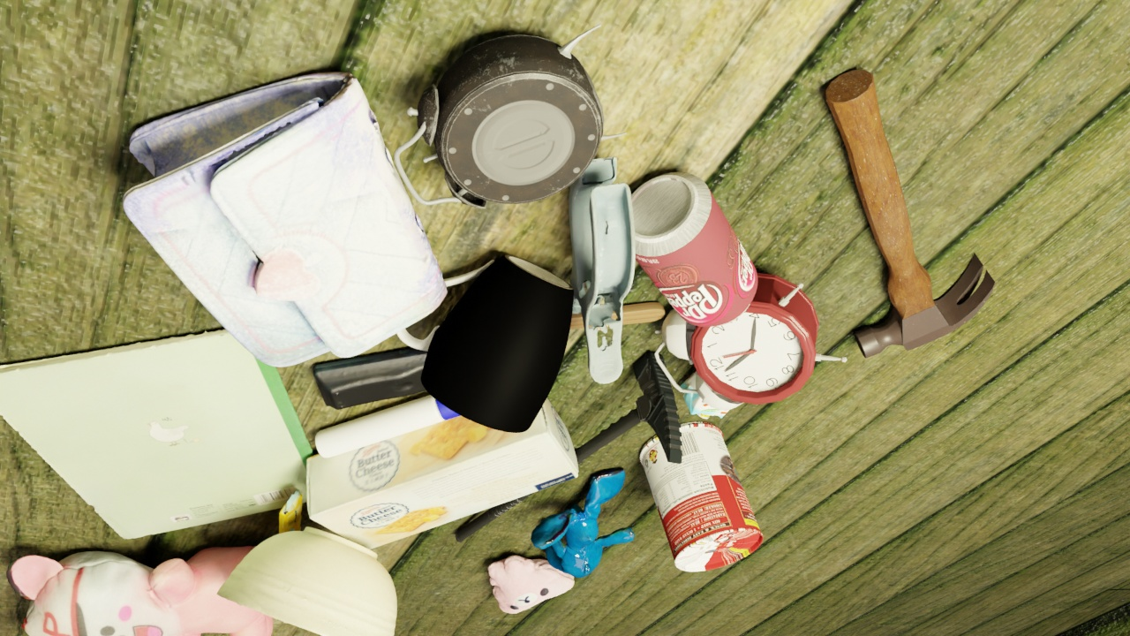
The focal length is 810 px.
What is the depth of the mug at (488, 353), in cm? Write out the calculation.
Opposite edges: (541, 268), (463, 416)
Real size across the line of sight: about 11.3 cm
Size in pixels = sqrt((541 - 463)^2 + (416 - 268)^2) = 167 px
Depth = focal length * real size / size in pixels = 810 * 11.3 / 167 = 54.8 cm
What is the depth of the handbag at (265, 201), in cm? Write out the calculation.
Opposite edges: (236, 93), (350, 356)
Real size across the line of sight: about 16.1 cm
Size in pixels = sqrt((350 - 236)^2 + (356 - 93)^2) = 287 px
Depth = focal length * real size / size in pixels = 810 * 16.1 / 287 = 45.4 cm
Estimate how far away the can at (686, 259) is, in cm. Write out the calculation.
Opposite edges: (646, 180), (729, 320)
Real size across the line of sight: about 10.9 cm
Size in pixels = sqrt((729 - 646)^2 + (320 - 180)^2) = 163 px
Depth = focal length * real size / size in pixels = 810 * 10.9 / 163 = 54.2 cm
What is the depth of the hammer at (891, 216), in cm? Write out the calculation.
Opposite edges: (871, 74), (906, 350)
Real size across the line of sight: about 20.8 cm
Size in pixels = sqrt((906 - 871)^2 + (350 - 74)^2) = 278 px
Depth = focal length * real size / size in pixels = 810 * 20.8 / 278 = 60.6 cm
